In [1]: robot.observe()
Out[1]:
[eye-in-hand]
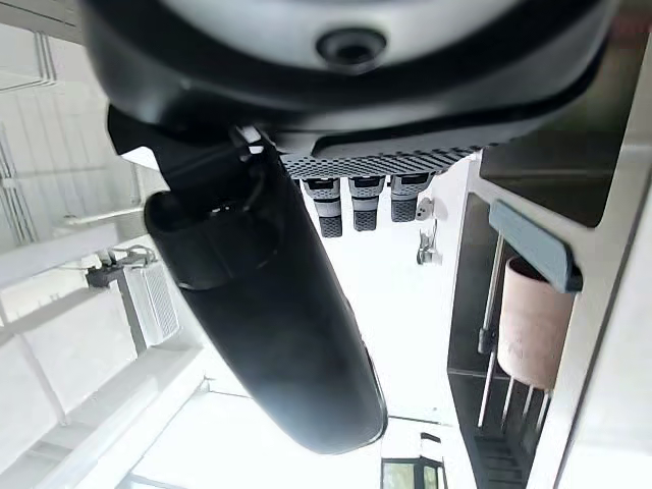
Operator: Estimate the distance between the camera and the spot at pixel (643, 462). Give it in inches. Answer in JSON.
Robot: {"answer_in": 4.4}
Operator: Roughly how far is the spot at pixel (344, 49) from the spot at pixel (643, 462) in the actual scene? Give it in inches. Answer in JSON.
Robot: {"answer_in": 6.7}
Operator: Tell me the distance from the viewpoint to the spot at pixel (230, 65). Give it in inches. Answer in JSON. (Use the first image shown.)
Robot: {"answer_in": 1.7}
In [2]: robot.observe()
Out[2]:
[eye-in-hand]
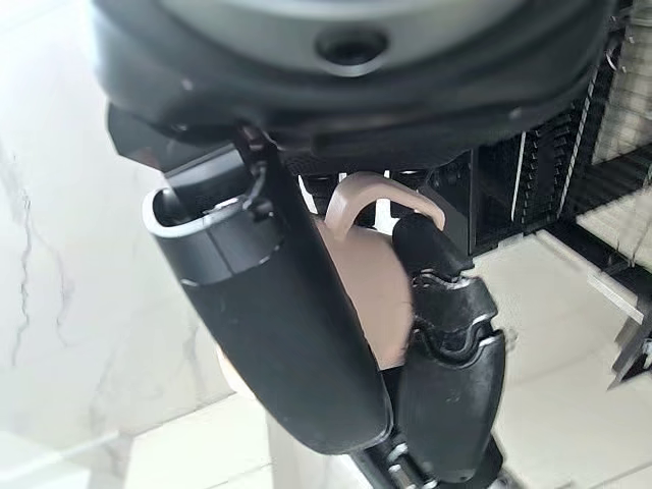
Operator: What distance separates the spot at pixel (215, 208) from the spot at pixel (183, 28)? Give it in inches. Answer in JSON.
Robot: {"answer_in": 1.1}
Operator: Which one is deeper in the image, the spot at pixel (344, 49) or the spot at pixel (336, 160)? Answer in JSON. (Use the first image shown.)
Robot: {"answer": "spot at pixel (336, 160)"}
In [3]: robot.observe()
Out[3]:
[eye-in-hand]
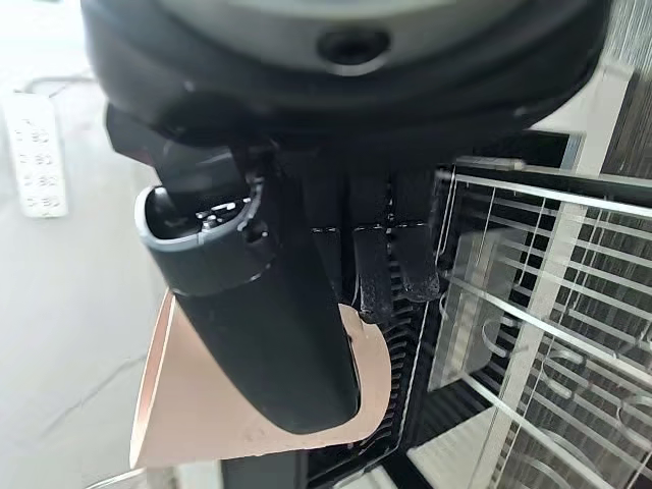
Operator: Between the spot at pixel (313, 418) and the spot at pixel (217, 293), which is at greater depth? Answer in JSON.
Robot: {"answer": "spot at pixel (313, 418)"}
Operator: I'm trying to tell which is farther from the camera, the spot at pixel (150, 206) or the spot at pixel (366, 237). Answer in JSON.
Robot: {"answer": "spot at pixel (366, 237)"}
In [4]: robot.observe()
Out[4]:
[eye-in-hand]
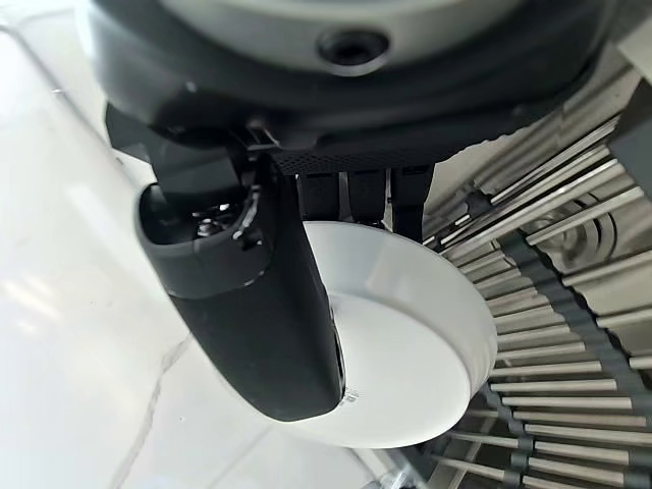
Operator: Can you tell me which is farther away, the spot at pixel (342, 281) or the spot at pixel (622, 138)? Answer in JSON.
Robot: {"answer": "spot at pixel (342, 281)"}
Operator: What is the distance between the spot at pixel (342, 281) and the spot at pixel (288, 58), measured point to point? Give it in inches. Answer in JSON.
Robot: {"answer_in": 3.6}
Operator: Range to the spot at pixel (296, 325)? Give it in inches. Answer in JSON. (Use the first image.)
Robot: {"answer_in": 2.4}
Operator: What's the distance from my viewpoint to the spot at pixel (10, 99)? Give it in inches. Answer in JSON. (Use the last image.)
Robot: {"answer_in": 16.8}
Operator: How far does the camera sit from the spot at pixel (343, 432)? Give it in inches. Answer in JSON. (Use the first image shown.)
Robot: {"answer_in": 2.9}
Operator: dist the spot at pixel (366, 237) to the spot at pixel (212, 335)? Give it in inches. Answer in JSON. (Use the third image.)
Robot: {"answer_in": 3.4}
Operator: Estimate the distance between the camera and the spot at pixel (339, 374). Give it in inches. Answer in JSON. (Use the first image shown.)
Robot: {"answer_in": 2.7}
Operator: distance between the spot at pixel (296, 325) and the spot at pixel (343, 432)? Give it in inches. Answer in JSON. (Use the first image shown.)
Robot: {"answer_in": 1.2}
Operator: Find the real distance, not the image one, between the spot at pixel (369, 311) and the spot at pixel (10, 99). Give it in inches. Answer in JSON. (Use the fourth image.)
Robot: {"answer_in": 23.9}
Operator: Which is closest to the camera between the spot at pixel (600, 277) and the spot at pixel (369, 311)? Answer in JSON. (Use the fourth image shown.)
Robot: {"answer": "spot at pixel (369, 311)"}
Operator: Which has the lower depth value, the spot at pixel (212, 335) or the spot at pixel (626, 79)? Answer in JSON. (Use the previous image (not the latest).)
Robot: {"answer": "spot at pixel (212, 335)"}
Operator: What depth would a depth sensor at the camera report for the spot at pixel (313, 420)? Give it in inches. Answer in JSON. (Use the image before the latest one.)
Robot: {"answer_in": 3.2}
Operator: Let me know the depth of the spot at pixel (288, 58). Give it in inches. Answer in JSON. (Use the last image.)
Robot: {"answer_in": 1.7}
